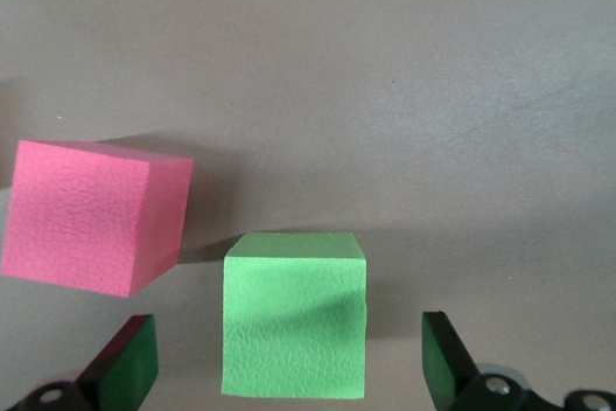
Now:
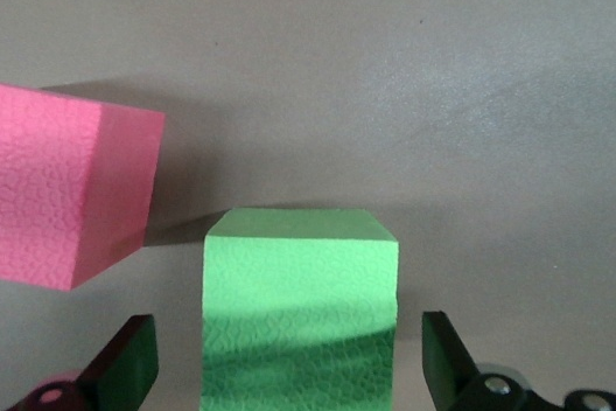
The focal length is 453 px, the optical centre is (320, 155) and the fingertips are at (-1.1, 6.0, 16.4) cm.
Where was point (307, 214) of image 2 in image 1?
[304, 237]
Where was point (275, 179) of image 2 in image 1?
[280, 209]
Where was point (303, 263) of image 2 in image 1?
[296, 276]
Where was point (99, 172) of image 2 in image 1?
[147, 209]
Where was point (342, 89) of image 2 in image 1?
[331, 136]
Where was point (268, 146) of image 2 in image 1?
[274, 183]
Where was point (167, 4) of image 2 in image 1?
[193, 74]
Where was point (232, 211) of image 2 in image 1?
[246, 236]
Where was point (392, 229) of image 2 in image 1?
[370, 248]
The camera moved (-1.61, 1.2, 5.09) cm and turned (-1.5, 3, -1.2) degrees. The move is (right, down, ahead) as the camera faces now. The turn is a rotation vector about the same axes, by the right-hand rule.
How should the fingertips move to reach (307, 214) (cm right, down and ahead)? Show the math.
Same point in image 1: (304, 237)
Lens distortion: small
Without the rotation = (304, 237) rotated by (1.5, -3, 1.2) degrees = (279, 224)
Shift in x = 279 - 307 = -28 px
Pixels from centre = 279 - 320 = -41 px
Depth = (focal length × move right - pixels from centre × move ahead) / shift = (453 × (-1.61) - (-41) × 5.09) / (-28) = (-729.33 - (-208.69)) / (-28) = -520.64 / (-28) = 18.6 cm
Right of the camera = (x - centre x) × depth / focal length = (307 - 320) × 18.6 / 453 = -0.5 cm
Down from the camera = (y - centre y) × depth / focal length = (214 - 155) × 18.6 / 453 = 2.4 cm
Offset = (right, down, depth) - fingertips = (-0.5, 2.4, 18.6) - (-1.1, 6.0, 16.4) = (0.6, -3.6, 2.2) cm
Between the fingers? no
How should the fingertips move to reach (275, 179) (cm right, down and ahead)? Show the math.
Same point in image 1: (280, 209)
Lens distortion: small
Without the rotation = (280, 209) rotated by (1.5, -3, 1.2) degrees = (255, 196)
Shift in x = 255 - 275 = -20 px
Pixels from centre = 255 - 320 = -65 px
Depth = (focal length × move right - pixels from centre × move ahead) / shift = (453 × (-1.61) - (-65) × 5.09) / (-20) = (-729.33 - (-330.85)) / (-20) = -398.48 / (-20) = 19.9 cm
Right of the camera = (x - centre x) × depth / focal length = (275 - 320) × 19.9 / 453 = -2.0 cm
Down from the camera = (y - centre y) × depth / focal length = (179 - 155) × 19.9 / 453 = 1.1 cm
Offset = (right, down, depth) - fingertips = (-2.0, 1.1, 19.9) - (-1.1, 6.0, 16.4) = (-0.9, -4.9, 3.5) cm
Between the fingers? no
